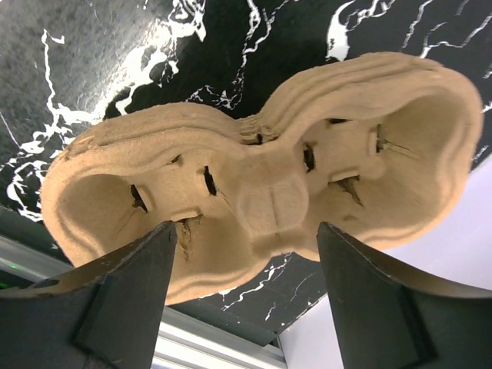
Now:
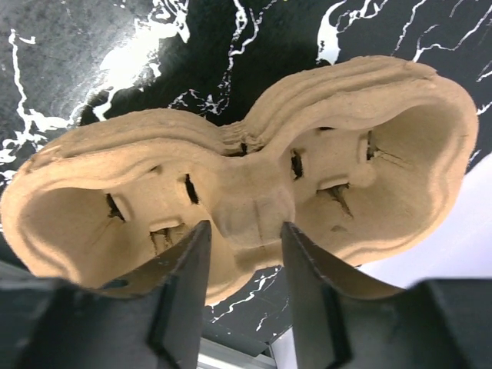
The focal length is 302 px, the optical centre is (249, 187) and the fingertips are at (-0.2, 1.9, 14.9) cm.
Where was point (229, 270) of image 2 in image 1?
[246, 257]
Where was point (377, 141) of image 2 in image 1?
[385, 134]
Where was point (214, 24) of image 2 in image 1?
[229, 24]
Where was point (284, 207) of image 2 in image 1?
[298, 194]
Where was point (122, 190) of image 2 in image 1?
[145, 181]
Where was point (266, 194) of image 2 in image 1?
[282, 181]
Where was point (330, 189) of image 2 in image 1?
[341, 181]
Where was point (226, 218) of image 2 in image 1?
[244, 205]
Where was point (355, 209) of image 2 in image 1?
[366, 200]
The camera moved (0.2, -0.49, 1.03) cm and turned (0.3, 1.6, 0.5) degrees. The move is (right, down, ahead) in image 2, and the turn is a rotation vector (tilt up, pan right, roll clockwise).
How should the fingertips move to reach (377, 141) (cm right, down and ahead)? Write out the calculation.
Match in image 1: (385, 134)
Lens distortion: small
Corrected for the turn = (385, 134) rotated by (-0.3, -1.6, -0.5) degrees = (374, 135)
Parallax in y = 135 - 141 = -6 px, too small to triangulate
Estimated depth ≈ 17.3 cm
Right of the camera = (x - centre x) × depth / focal length = (377 - 249) × 17.3 / 302 = 7.3 cm
Down from the camera = (y - centre y) × depth / focal length = (141 - 187) × 17.3 / 302 = -2.6 cm
Offset = (right, down, depth) - fingertips = (7.3, -2.6, 17.3) - (-0.2, 1.9, 14.9) = (7.5, -4.5, 2.4) cm
Would closing now pinch that exact spot? no
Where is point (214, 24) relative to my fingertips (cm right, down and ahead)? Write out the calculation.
Match in image 1: (229, 24)
Lens distortion: small
Corrected for the turn = (229, 24) rotated by (-0.3, -1.6, -0.5) degrees = (219, 26)
Parallax in x = 219 - 214 = 5 px, too small to triangulate
Estimated depth ≈ 16.7 cm
Right of the camera = (x - centre x) × depth / focal length = (214 - 249) × 16.7 / 302 = -1.9 cm
Down from the camera = (y - centre y) × depth / focal length = (24 - 187) × 16.7 / 302 = -9.0 cm
Offset = (right, down, depth) - fingertips = (-1.9, -9.0, 16.7) - (-0.2, 1.9, 14.9) = (-1.7, -10.9, 1.8) cm
Would closing now pinch that exact spot? no
